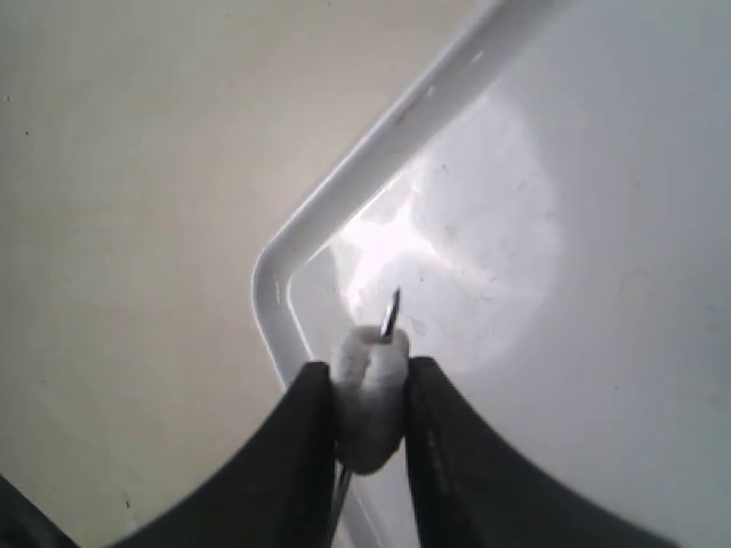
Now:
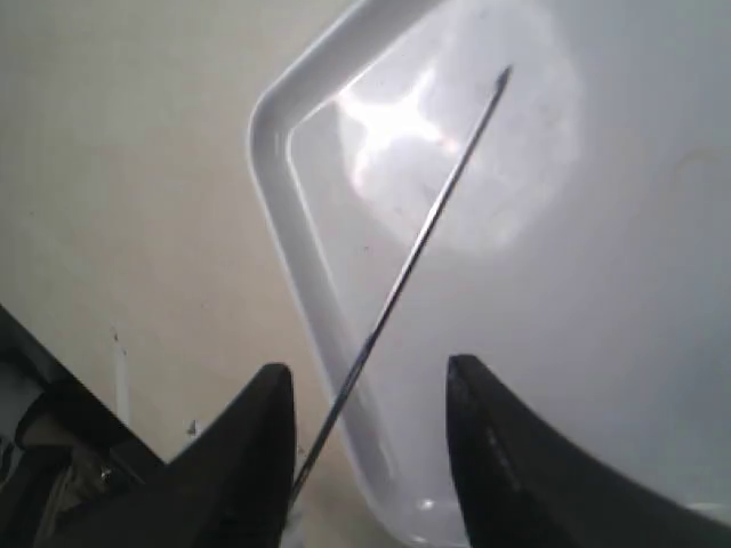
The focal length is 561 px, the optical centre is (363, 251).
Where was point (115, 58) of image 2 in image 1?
[123, 229]
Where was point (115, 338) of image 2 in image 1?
[126, 503]
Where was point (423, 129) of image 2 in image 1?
[408, 266]
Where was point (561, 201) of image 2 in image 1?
[540, 318]
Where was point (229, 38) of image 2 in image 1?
[227, 203]
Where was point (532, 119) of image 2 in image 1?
[502, 249]
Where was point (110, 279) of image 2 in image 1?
[119, 440]
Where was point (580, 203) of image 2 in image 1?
[557, 319]
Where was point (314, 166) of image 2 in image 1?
[314, 307]
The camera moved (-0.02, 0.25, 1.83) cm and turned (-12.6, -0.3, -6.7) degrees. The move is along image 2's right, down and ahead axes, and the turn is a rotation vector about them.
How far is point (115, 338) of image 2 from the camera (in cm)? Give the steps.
In image 1: (126, 503)
Lens distortion: small
With the camera's turn undone = (126, 503) rotated by (12.6, 0.3, 6.7) degrees = (125, 339)
Disparity in x = 125 − 115 = 10 px
Pixels from centre = 125 − 363 = -238 px
Depth = (focal length × move right − pixels from centre × move ahead) ÷ disparity = (561 × (-0.02) − (-238) × 1.83) ÷ 10 = (-11.22 − (-435.54)) ÷ 10 = 424.32 ÷ 10 = 42.4 cm
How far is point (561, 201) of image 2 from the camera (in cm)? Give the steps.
In image 1: (540, 318)
Lens distortion: small
With the camera's turn undone = (540, 318) rotated by (12.6, 0.3, 6.7) degrees = (540, 215)
Disparity in x = 540 − 561 = -21 px
Pixels from centre = 540 − 363 = 177 px
Depth = (focal length × move right − pixels from centre × move ahead) ÷ disparity = (561 × (-0.02) − 177 × 1.83) ÷ (-21) = (-11.22 − 323.91) ÷ (-21) = -335.13 ÷ (-21) = 16.0 cm
